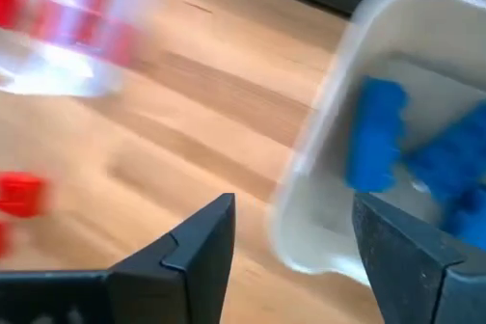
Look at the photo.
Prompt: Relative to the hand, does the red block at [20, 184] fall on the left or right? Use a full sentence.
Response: From the hand's current position, the red block at [20, 184] is to the left.

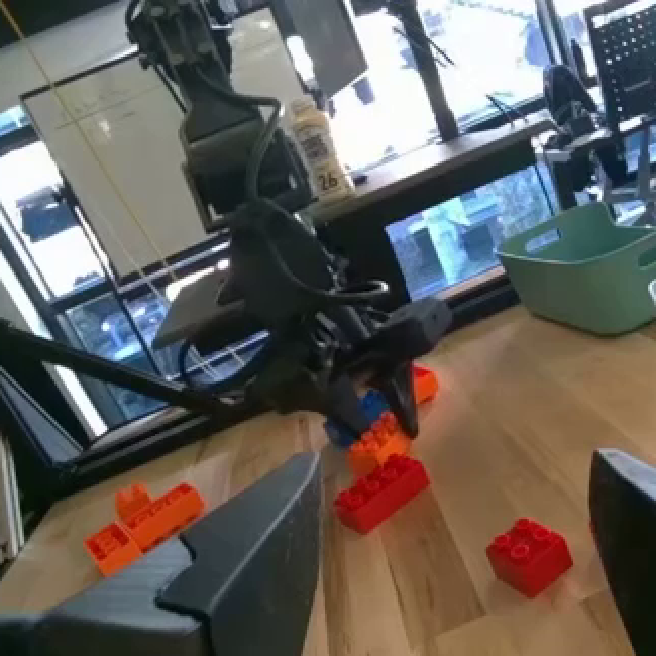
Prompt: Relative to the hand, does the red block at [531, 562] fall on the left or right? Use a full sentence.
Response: From the hand's current position, the red block at [531, 562] is to the right.

